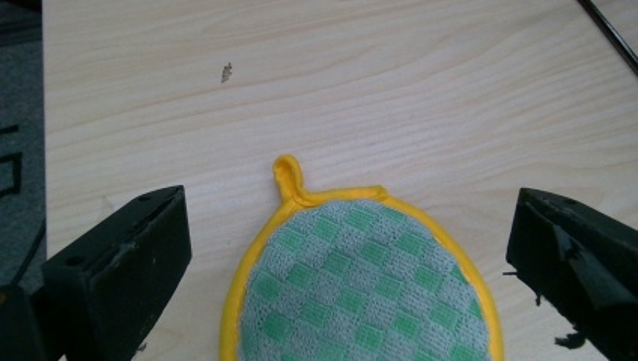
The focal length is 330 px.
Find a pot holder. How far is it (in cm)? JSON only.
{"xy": [361, 294], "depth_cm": 13.7}
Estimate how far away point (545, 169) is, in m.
0.193
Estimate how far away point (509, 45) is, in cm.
22.6
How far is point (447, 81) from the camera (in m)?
0.214
